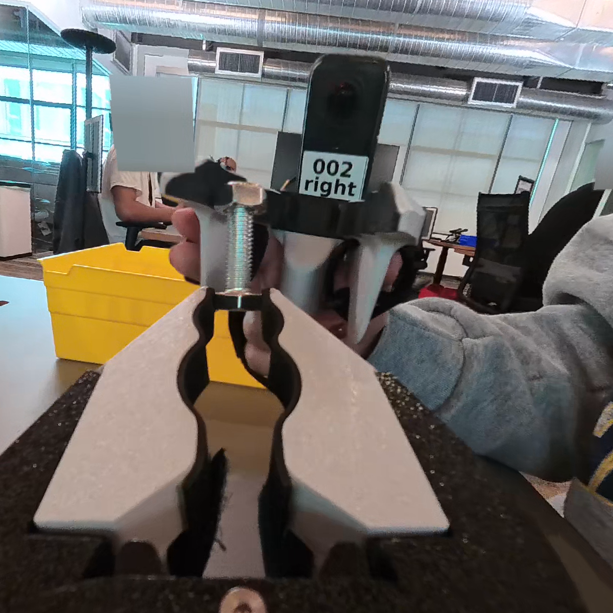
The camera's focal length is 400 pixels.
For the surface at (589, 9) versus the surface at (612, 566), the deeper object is the surface at (589, 9).
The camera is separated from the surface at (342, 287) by 0.21 meters.
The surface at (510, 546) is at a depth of 0.06 meters.
